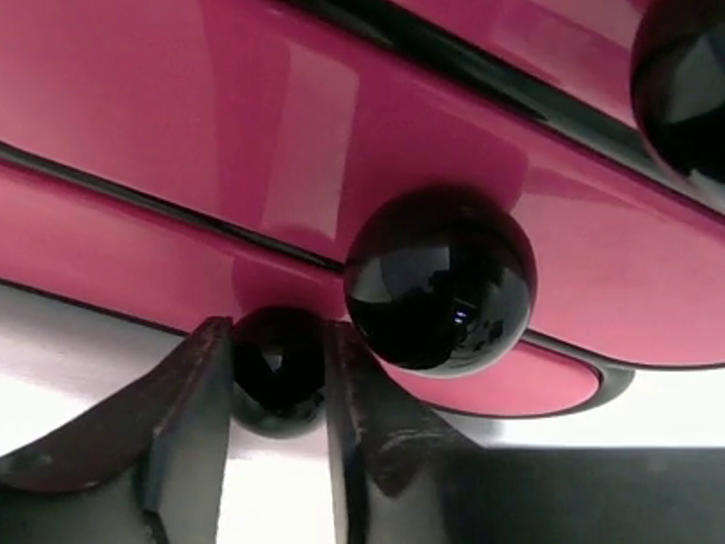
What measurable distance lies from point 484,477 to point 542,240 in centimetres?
8.8

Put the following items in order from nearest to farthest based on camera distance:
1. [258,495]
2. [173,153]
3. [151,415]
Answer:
[151,415], [173,153], [258,495]

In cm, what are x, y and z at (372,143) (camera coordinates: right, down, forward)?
(0.1, -2.0, 10.6)

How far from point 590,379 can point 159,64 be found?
0.128 meters

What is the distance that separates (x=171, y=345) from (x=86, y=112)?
94 millimetres

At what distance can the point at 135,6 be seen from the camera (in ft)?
0.285

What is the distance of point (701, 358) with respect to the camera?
0.154 metres

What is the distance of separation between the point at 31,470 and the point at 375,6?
6.6cm

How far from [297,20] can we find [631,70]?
4.1 centimetres

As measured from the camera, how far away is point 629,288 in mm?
134

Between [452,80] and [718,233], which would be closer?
[452,80]

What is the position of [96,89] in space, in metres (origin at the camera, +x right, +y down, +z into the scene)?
(-0.040, -0.027, 0.101)

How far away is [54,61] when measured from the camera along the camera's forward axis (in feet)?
0.316

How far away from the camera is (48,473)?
2.62 inches

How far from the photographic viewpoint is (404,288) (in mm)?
112

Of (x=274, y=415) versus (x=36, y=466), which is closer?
(x=36, y=466)

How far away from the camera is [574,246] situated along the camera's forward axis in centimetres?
12.4

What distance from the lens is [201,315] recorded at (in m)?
0.163

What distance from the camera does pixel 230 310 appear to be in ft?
0.521

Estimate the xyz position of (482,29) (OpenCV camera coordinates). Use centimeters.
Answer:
(1.5, -3.1, 8.9)

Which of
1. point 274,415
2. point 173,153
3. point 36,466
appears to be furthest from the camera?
point 274,415

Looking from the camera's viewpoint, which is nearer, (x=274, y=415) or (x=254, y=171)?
(x=254, y=171)
